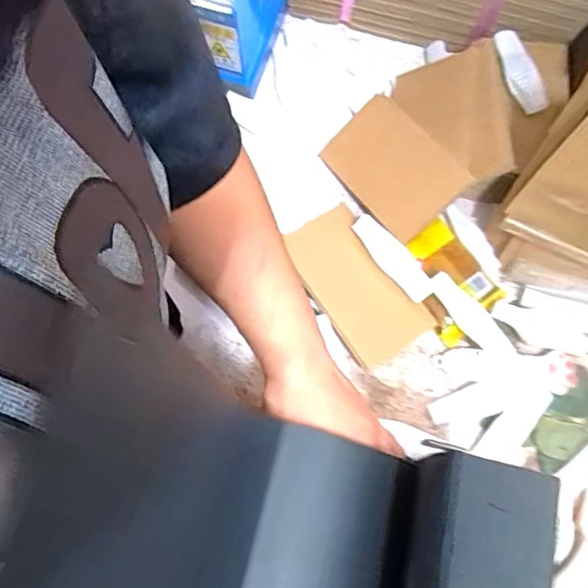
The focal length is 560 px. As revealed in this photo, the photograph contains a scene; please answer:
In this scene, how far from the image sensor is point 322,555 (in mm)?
333

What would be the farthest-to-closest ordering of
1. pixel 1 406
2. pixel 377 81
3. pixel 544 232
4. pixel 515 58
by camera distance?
pixel 377 81 > pixel 515 58 > pixel 544 232 > pixel 1 406

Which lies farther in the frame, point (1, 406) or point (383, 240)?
point (383, 240)

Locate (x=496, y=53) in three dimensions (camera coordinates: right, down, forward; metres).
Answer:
(0.188, -0.224, 0.522)

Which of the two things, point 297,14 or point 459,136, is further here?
point 297,14

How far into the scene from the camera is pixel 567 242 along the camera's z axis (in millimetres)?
463

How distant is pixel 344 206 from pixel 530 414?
0.25 metres

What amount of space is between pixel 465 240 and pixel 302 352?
247mm

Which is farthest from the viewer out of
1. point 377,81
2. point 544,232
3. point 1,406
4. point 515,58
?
point 377,81

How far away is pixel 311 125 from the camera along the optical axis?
57.7 centimetres

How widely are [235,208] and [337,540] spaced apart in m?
0.21

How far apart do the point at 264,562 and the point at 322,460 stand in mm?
67

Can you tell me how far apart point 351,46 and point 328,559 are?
51.3cm

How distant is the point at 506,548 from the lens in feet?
0.90

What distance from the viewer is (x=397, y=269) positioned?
500mm

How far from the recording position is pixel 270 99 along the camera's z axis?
59.1 cm

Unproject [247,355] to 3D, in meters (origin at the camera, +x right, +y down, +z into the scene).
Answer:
(-0.029, 0.038, 0.346)

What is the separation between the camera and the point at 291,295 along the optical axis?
363mm

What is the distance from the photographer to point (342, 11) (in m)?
0.60

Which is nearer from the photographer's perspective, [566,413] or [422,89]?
[566,413]

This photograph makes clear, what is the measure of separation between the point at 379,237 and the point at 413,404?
0.492 ft

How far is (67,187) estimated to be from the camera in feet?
0.59

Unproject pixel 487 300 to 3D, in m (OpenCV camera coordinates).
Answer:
(0.174, 0.006, 0.505)
